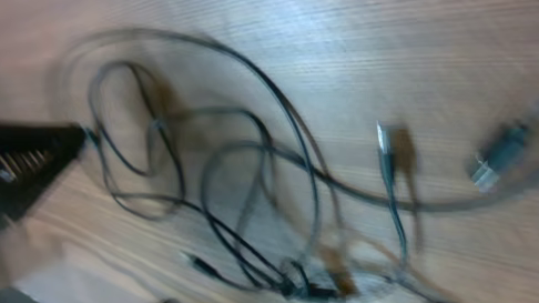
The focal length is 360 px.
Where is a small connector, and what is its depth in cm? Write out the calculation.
Position in the image: (496, 158)
Edges: (473, 183), (527, 126)
Size in pixels = √((527 - 473)² + (183 - 126)²) = 79 px
Actual size ≈ 3.5 cm
Depth = focal length · actual size / size in pixels = 360 · 3.5 / 79 = 15.9 cm
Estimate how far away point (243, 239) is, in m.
0.291
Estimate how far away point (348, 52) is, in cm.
19.5
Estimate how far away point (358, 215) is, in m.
0.223
